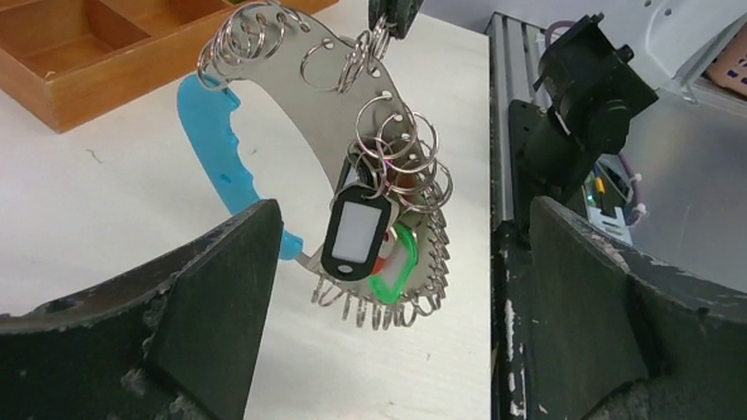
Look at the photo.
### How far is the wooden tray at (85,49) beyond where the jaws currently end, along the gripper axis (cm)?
~25.1 centimeters

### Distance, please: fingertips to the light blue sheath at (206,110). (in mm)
~118 millimeters

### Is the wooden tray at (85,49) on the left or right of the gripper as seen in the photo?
Left

